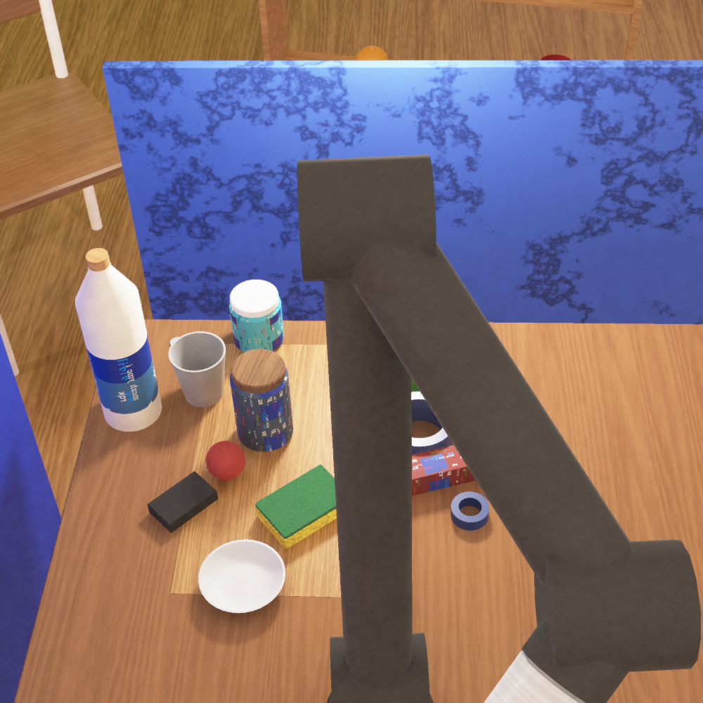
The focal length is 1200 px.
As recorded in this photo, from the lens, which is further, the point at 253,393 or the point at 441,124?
the point at 441,124

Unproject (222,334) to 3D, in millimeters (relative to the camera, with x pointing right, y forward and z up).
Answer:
(-209, 1948, 27)

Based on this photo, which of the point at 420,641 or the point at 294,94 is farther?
the point at 294,94

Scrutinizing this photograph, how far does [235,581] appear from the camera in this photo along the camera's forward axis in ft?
5.282

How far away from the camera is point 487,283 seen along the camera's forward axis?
2.236m

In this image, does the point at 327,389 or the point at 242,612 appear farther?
the point at 327,389

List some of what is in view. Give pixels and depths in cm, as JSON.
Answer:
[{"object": "bottle", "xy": [117, 345], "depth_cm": 168.0}]

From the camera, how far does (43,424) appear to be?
267.5 cm

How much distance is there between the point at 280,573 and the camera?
5.258ft

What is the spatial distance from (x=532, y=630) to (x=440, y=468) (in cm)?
26.5

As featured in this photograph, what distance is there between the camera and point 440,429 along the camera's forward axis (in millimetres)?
1792

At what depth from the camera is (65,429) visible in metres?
2.663

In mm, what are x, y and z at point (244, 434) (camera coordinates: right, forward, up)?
(-156, 1753, -121)

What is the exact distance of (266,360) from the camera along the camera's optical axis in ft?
5.600

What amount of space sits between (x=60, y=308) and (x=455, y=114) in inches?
52.63

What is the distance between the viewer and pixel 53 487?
2.548 meters

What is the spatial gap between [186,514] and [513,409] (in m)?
0.836

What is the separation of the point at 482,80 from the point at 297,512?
0.764 meters
